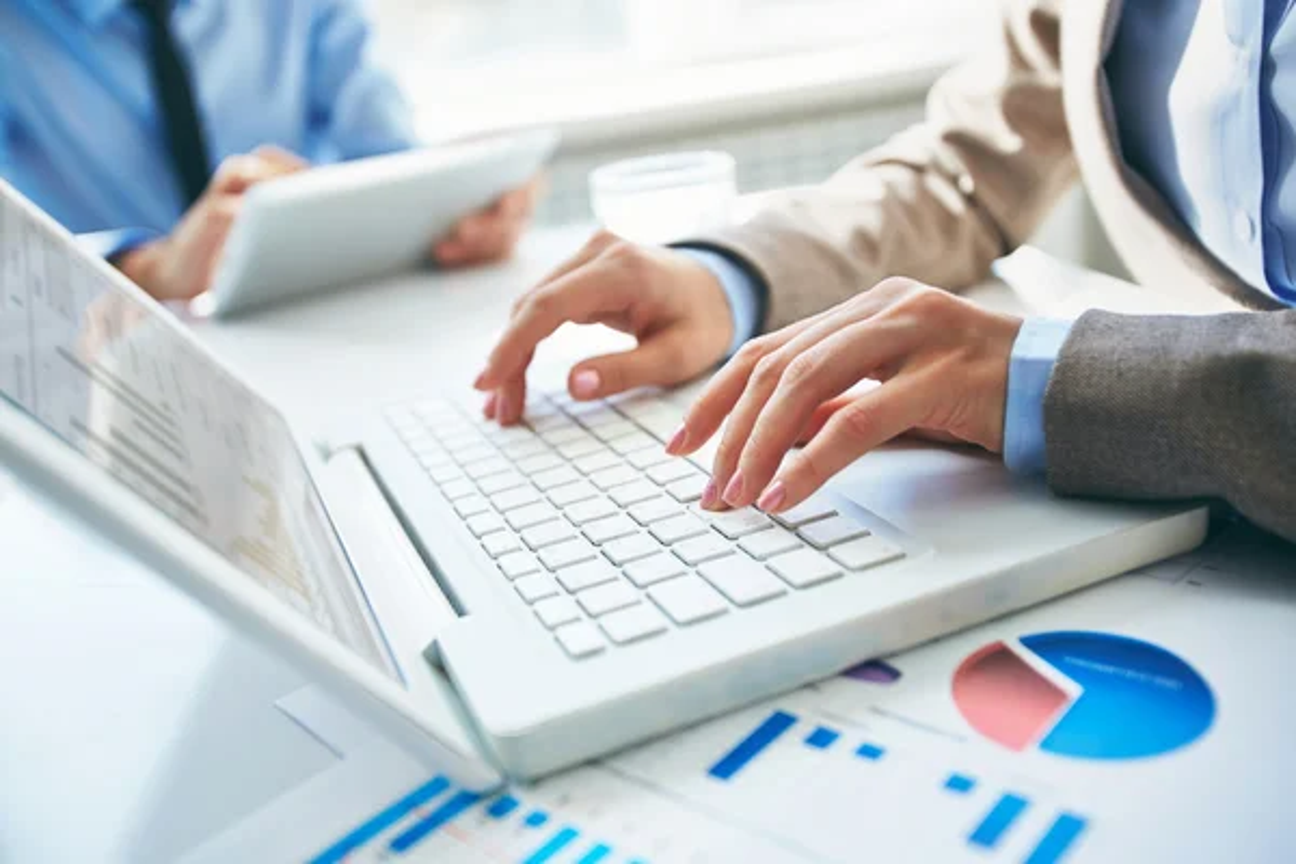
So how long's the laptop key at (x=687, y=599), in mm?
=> Roughly 23 mm.
